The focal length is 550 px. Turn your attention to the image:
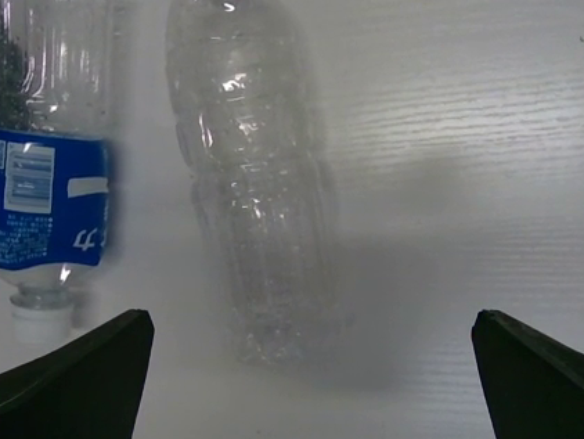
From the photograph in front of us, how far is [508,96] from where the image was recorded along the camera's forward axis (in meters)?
0.262

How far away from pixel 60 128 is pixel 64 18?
0.177 ft

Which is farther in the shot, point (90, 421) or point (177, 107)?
point (177, 107)

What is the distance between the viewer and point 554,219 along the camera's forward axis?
26.3 cm

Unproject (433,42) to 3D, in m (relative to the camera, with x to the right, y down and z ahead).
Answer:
(0.070, -0.087, 0.269)

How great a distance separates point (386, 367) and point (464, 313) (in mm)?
52

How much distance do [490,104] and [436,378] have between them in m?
0.145

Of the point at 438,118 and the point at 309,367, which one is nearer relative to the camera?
the point at 438,118

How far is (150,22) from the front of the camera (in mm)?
305

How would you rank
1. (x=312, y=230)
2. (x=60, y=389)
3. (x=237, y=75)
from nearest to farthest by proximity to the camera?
(x=60, y=389) → (x=237, y=75) → (x=312, y=230)

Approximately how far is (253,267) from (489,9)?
179 millimetres

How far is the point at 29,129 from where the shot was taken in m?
0.268

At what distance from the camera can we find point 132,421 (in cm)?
13.5

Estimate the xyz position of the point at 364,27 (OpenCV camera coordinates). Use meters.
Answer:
(0.037, -0.097, 0.276)

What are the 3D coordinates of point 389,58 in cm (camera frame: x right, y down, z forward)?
(4.9, -8.1, 27.5)

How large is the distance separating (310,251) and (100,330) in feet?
0.584

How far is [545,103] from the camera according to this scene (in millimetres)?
259

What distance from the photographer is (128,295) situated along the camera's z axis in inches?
12.90

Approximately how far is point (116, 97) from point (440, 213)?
0.190 m

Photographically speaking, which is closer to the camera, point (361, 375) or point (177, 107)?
point (177, 107)

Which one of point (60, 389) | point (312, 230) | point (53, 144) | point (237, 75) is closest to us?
point (60, 389)

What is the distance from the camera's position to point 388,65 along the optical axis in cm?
27.5

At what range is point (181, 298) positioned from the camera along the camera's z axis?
31.9cm
